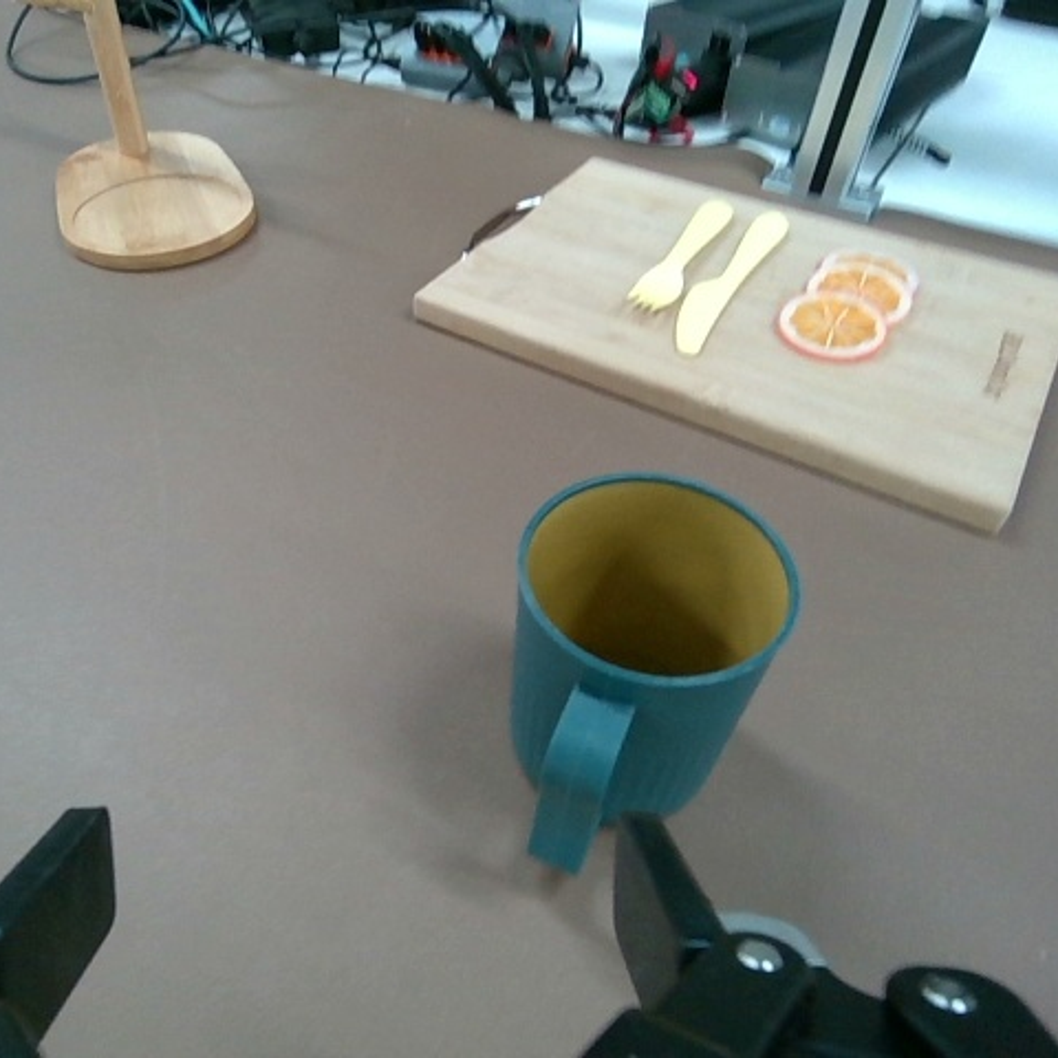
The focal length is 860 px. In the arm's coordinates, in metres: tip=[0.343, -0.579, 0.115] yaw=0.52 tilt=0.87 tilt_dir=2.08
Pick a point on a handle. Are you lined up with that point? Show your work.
Handle: pixel (583, 750)
Where the gripper would land if lowered vertically: (387, 1042)
Error right in the picture ≈ 0.056 m
Error up in the picture ≈ 0.051 m
Picture right, in the arm's axes = (cos(yaw), sin(yaw)) = (cos(0.52), sin(0.52)) = (0.868, 0.497)
Picture up, in the arm's axes = (-sin(yaw), cos(yaw)) = (-0.497, 0.868)
Move = error right × picture right + error up × picture up = 0.056 × (0.868, 0.497) + 0.051 × (-0.497, 0.868) = (0.023, 0.072) m
Target = tip + move = (0.343, -0.579) + (0.023, 0.072) = (0.366, -0.507) m
Distance to move = √(0.023² + 0.072²) = 0.076 m
Lined up (within 0.02 m)? 0.076 ≥ 0.02, so no
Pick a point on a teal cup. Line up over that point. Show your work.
Teal cup: pixel (657, 589)
Where the gripper would land if lowered vertically: (387, 1042)
Error right in the picture ≈ 0.098 m
Error up in the picture ≈ 0.131 m
Picture right, in the arm's axes = (cos(yaw), sin(yaw)) = (cos(0.52), sin(0.52)) = (0.868, 0.497)
Picture up, in the arm's axes = (-sin(yaw), cos(yaw)) = (-0.497, 0.868)
Move = error right × picture right + error up × picture up = 0.098 × (0.868, 0.497) + 0.131 × (-0.497, 0.868) = (0.020, 0.162) m
Target = tip + move = (0.343, -0.579) + (0.020, 0.162) = (0.363, -0.417) m
Distance to move = √(0.020² + 0.162²) = 0.163 m
Lined up to begin with (within 0.02 m)? 0.163 ≥ 0.02, so no
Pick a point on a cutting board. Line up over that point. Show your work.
Cutting board: pixel (926, 424)
Where the gripper would land if lowered vertically: (387, 1042)
Error right in the picture ≈ 0.267 m
Error up in the picture ≈ 0.263 m
Picture right, in the arm's axes = (cos(yaw), sin(yaw)) = (cos(0.52), sin(0.52)) = (0.868, 0.497)
Picture up, in the arm's axes = (-sin(yaw), cos(yaw)) = (-0.497, 0.868)
Move = error right × picture right + error up × picture up = 0.267 × (0.868, 0.497) + 0.263 × (-0.497, 0.868) = (0.101, 0.361) m
Target = tip + move = (0.343, -0.579) + (0.101, 0.361) = (0.444, -0.218) m
Distance to move = √(0.101² + 0.361²) = 0.375 m
Lined up to begin with (within 0.02 m)? 0.375 ≥ 0.02, so no
